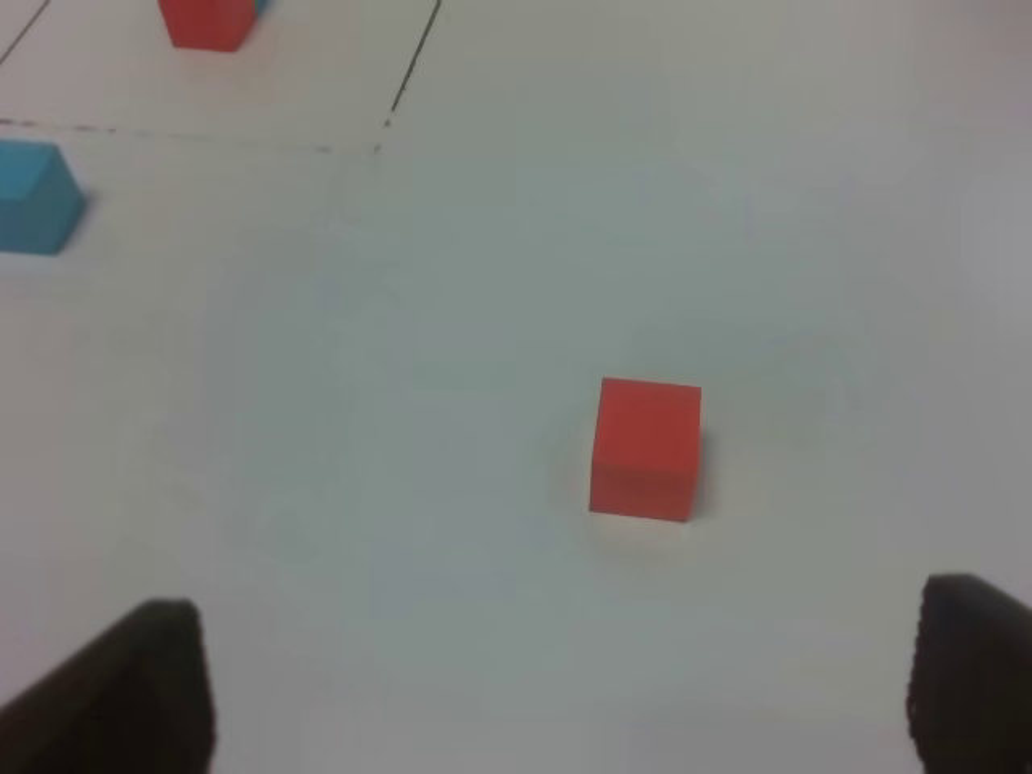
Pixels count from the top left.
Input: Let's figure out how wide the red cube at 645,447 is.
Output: 4.1 cm.
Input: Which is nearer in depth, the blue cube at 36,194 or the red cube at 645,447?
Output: The red cube.
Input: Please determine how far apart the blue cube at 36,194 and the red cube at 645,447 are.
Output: 32.5 cm.
